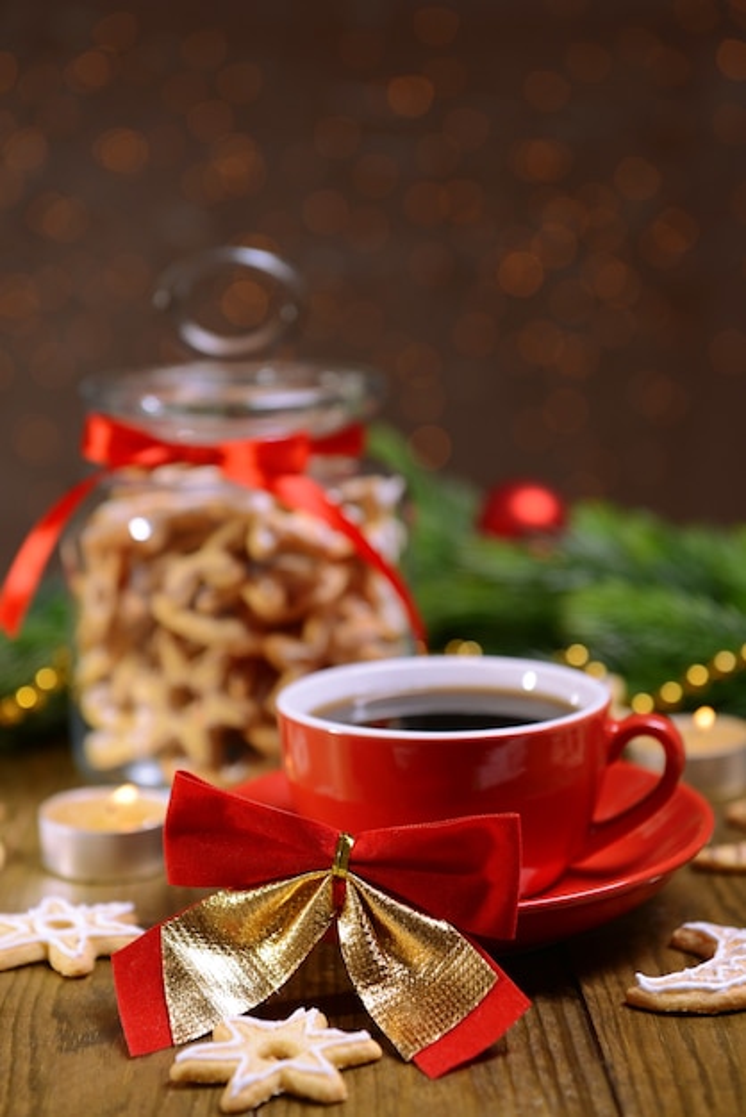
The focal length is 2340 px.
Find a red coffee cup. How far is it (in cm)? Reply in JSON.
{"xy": [466, 752], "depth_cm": 65.9}
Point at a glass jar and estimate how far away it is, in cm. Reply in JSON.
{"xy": [225, 561], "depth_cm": 83.1}
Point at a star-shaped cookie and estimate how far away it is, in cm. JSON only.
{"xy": [275, 1059], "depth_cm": 61.6}
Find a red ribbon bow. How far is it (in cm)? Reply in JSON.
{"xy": [295, 855], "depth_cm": 66.5}
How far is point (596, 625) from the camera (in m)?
0.947
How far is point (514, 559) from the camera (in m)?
1.016
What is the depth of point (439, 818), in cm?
66.8
